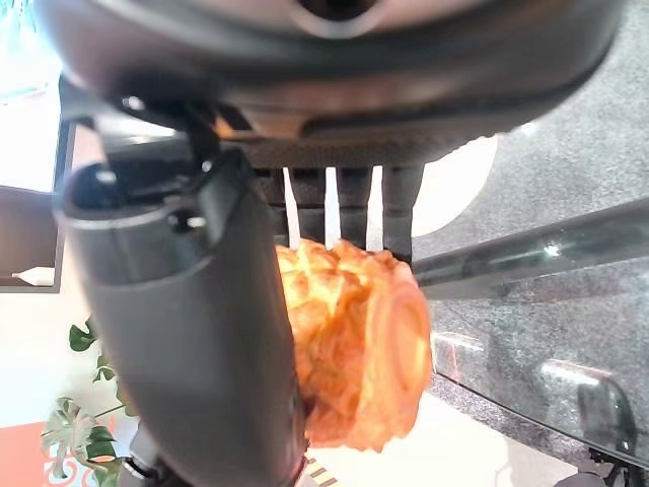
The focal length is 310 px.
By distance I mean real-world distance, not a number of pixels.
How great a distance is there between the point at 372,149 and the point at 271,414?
2.57 inches

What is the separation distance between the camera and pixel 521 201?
55.7cm

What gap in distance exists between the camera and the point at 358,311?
106 mm

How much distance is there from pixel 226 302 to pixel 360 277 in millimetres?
66

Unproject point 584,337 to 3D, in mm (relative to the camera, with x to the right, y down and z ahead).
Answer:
(416, 134, 480)

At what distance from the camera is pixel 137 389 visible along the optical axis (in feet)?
0.190

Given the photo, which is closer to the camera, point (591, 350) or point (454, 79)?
point (454, 79)

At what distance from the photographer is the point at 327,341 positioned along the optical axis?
102 mm

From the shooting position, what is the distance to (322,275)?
0.373 feet

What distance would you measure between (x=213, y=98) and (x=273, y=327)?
0.147ft

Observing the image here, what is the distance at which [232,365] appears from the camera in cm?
6.0

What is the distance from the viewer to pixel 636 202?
0.235 m

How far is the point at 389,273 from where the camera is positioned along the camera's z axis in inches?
4.55

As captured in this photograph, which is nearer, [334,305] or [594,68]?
[594,68]

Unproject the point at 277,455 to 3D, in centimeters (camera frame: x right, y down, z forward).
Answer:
(-1.1, 5.1, 7.7)

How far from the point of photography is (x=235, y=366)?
61 millimetres

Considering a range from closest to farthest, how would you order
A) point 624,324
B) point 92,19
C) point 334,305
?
1. point 92,19
2. point 334,305
3. point 624,324

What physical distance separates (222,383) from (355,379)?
5.2 cm

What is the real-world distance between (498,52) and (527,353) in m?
0.647

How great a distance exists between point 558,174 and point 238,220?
62.8cm

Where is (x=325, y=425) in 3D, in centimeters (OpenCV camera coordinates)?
(0.1, 5.6, 9.9)

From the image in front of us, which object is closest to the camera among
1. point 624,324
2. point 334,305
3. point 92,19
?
point 92,19
